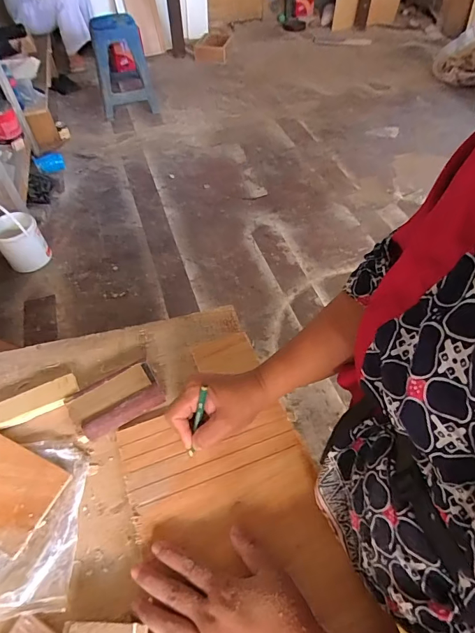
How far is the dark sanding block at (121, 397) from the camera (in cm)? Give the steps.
Edges: (73, 423), (156, 379)
True size ≈ 11.5 cm
Size in the image = sqrt((156 - 73)^2 + (423 - 379)^2) = 94 px
Focal length ≈ 390 px
Distance from the camera = focal length * true size / size in the image = 390 * 11.5 / 94 = 47.7 cm
